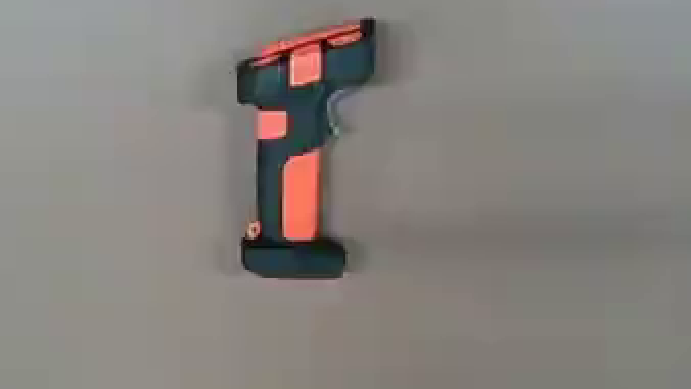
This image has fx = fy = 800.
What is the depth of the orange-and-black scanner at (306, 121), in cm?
60.0
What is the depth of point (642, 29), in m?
0.588
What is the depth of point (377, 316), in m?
0.632
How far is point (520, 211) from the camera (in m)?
0.614
